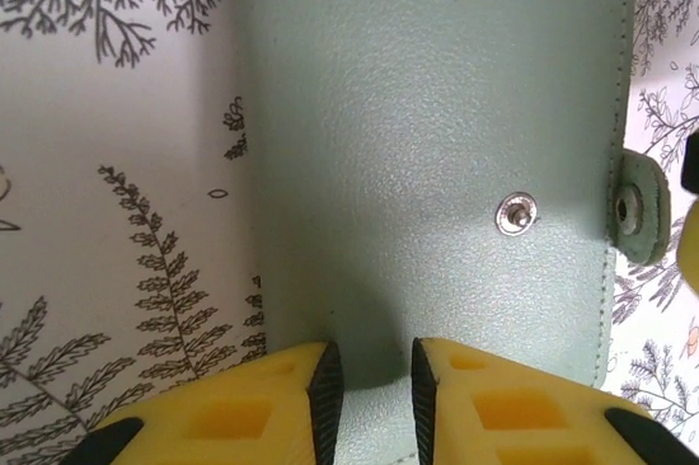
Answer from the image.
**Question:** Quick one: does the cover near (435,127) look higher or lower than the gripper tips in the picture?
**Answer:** higher

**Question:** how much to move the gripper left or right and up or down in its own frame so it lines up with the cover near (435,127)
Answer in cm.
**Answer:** 1.0 centimetres to the right, then 4.3 centimetres up

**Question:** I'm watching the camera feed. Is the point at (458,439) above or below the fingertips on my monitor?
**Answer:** below

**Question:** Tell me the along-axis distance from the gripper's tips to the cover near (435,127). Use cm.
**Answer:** 0.9 centimetres

